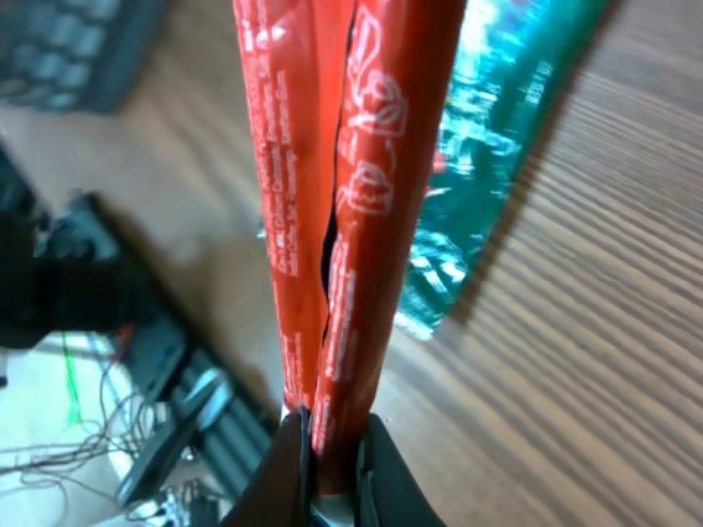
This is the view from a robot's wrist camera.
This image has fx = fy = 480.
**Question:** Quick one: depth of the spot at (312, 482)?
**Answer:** Approx. 8.3 centimetres

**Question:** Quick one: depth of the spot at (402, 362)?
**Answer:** Approx. 27.8 centimetres

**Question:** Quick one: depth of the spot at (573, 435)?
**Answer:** Approx. 22.7 centimetres

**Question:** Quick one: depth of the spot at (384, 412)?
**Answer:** Approx. 28.1 centimetres

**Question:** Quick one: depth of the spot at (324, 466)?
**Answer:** Approx. 8.3 centimetres

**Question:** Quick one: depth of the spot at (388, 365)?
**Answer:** Approx. 28.2 centimetres

